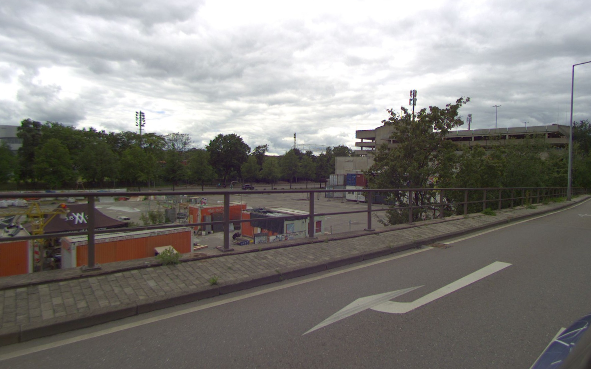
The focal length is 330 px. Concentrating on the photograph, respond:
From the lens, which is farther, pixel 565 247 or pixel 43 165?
pixel 43 165

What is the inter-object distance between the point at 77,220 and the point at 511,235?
83.6 ft

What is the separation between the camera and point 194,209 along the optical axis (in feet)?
115

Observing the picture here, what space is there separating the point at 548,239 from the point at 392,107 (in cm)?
1090

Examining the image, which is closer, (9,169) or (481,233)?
(481,233)

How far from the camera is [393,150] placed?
16.2 metres

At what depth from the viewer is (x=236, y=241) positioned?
97.4 feet

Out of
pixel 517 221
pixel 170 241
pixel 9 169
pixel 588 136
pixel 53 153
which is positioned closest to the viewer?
pixel 517 221

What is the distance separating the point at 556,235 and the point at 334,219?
35.4m

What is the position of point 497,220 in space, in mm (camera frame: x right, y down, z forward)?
(7126, 1227, 11556)

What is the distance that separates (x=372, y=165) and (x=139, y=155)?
7013cm

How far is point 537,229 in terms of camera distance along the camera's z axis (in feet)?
33.4

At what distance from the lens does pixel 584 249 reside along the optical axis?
7.28 metres

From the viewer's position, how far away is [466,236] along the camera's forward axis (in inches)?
351

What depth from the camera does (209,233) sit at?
3446 centimetres

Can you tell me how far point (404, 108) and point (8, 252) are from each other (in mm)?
22199

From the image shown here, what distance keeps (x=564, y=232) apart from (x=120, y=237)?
18297 millimetres

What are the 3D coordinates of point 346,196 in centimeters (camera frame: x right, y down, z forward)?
(1126, 261, 7247)

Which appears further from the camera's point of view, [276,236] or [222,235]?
[222,235]

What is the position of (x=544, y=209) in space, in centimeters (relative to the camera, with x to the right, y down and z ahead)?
(1234, 120, 1620)

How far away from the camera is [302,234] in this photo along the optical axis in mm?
25360

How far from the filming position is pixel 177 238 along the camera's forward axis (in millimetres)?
19052

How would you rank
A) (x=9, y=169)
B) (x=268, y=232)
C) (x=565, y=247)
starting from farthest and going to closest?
1. (x=9, y=169)
2. (x=268, y=232)
3. (x=565, y=247)
